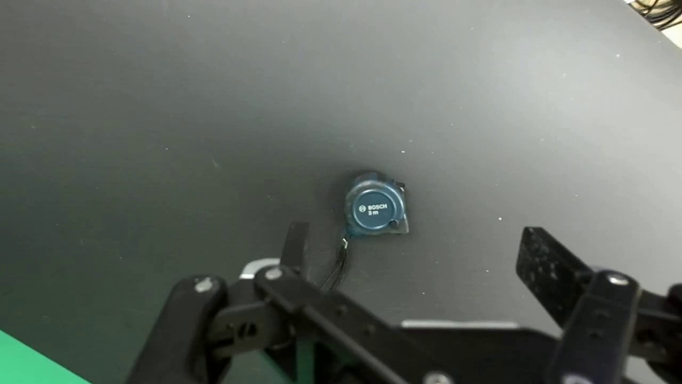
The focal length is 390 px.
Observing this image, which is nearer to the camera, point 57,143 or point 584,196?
point 584,196

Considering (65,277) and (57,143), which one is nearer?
(57,143)

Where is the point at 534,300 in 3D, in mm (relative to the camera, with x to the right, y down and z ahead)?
(209, 116, 427)

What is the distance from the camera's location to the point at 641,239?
1.308ft

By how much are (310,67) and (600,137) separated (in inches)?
11.22

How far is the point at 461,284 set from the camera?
0.426 metres

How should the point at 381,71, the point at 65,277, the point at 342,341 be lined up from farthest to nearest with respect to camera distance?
1. the point at 65,277
2. the point at 381,71
3. the point at 342,341

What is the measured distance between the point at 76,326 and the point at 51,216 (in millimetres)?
146

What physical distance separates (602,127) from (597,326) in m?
0.352

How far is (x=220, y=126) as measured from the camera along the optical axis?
400 mm

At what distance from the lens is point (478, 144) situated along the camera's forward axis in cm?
38.3

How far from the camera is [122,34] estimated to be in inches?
15.23

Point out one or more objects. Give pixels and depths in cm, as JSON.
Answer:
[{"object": "rounded blue-and-black tape measure", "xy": [374, 207], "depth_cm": 37.4}]

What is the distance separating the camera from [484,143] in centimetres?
38.2

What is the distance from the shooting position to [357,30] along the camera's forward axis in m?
0.365

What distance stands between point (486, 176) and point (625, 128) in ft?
0.434

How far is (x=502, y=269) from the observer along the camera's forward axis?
0.418 m

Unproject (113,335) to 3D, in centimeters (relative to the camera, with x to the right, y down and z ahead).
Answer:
(-28.6, 17.7, 48.7)
